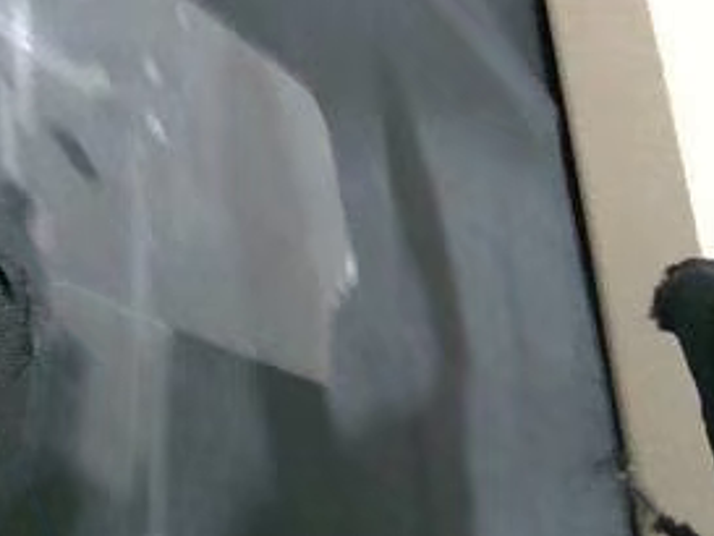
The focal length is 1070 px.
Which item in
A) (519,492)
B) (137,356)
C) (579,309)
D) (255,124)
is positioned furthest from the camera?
(579,309)

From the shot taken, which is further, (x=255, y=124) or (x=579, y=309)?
(x=579, y=309)

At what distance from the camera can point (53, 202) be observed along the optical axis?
136mm

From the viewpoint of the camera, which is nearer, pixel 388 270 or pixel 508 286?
pixel 388 270

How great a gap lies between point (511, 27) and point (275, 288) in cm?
20.4

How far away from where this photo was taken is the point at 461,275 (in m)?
0.257

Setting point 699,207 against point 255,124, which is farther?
point 699,207

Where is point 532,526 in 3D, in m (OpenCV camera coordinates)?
(0.041, 0.060, 0.260)

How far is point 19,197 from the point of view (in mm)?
130

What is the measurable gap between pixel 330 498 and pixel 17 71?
89 millimetres

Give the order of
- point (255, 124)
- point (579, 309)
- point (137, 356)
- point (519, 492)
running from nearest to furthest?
point (137, 356), point (255, 124), point (519, 492), point (579, 309)

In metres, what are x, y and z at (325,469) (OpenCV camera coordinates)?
(-0.005, 0.034, 0.185)

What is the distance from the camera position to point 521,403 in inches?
10.61

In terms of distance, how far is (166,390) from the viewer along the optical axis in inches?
5.98

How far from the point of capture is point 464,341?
0.819 ft

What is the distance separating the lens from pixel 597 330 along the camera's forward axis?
36.2 centimetres

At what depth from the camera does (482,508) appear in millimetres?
239

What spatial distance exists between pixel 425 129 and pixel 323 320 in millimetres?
79

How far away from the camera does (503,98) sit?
31.0 centimetres

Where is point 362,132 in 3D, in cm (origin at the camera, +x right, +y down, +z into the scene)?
(0.1, -2.9, 22.8)

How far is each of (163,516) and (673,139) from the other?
27.0cm

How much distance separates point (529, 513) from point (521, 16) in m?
0.180

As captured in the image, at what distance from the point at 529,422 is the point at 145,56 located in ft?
0.497
